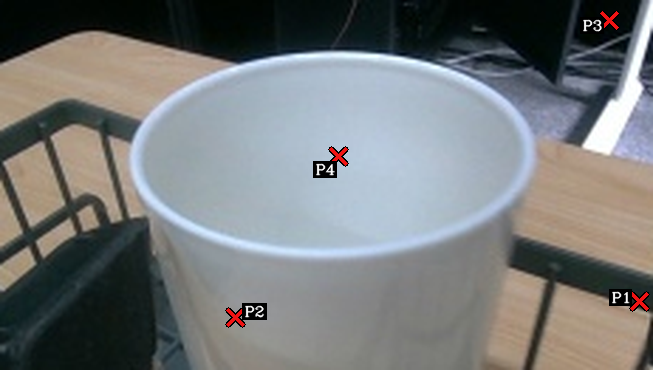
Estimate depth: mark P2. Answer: 4.1 inches
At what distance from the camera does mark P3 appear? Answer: 73.4 inches
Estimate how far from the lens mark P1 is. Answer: 5.9 inches
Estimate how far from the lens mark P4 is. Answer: 6.3 inches
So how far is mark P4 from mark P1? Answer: 3.3 inches
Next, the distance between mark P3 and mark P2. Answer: 79.9 inches
